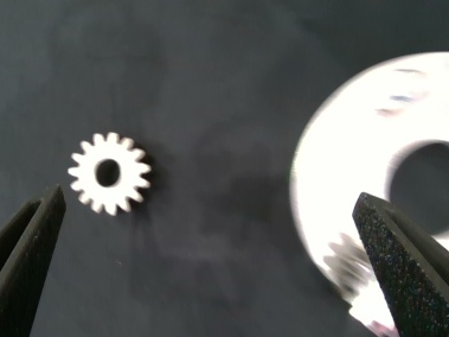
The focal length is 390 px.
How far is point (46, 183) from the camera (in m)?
0.227
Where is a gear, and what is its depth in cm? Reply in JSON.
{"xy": [110, 148], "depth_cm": 19.6}
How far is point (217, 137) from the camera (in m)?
0.211
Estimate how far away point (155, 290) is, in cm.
22.3
